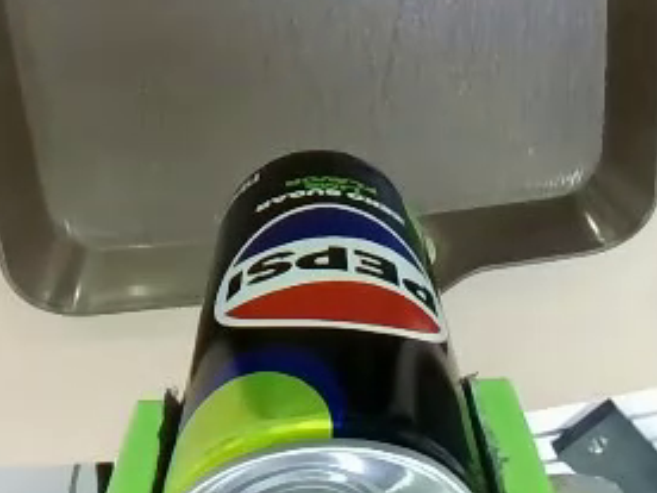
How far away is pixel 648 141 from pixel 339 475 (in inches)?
11.35

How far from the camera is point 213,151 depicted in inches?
14.08

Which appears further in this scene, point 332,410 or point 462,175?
point 462,175

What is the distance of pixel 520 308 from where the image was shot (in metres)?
0.416

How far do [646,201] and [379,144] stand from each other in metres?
0.123

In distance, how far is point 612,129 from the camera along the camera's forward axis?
37.0cm

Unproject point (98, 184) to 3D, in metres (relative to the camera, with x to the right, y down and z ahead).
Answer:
(-0.098, -0.026, 0.359)

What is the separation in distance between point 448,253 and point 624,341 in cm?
12.6

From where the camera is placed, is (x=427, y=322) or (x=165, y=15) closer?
(x=427, y=322)

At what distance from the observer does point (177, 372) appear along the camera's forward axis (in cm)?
41.0

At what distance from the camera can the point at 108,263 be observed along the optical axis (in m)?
0.374

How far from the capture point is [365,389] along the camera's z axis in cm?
12.7

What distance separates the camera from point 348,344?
0.450 ft

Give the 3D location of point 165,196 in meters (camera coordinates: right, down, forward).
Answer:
(-0.070, -0.021, 0.366)

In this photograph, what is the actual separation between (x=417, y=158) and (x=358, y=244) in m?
0.209

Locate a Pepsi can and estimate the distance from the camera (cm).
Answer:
(327,377), 12.9 cm

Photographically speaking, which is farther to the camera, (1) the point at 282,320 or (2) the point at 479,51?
(2) the point at 479,51

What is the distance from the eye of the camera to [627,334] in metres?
0.433
